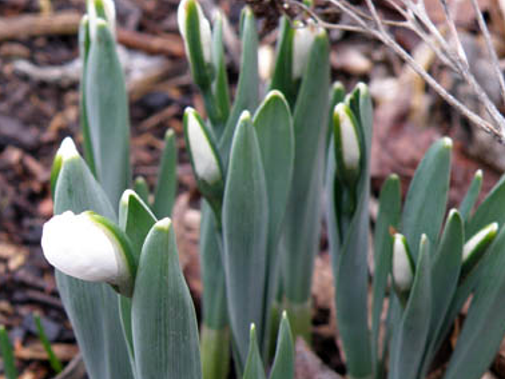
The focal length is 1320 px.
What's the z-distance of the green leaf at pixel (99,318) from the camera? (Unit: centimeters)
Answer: Roughly 32.7 centimeters.
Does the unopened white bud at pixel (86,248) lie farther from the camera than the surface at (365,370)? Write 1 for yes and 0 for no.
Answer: 0
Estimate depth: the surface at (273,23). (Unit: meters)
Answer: Roughly 0.349 meters.
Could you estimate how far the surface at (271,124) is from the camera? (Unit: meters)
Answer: Roughly 0.331 meters.
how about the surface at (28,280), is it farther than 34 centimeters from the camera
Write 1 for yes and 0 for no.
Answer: 1
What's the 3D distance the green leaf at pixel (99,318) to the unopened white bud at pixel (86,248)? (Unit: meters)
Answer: Roughly 0.058 meters.
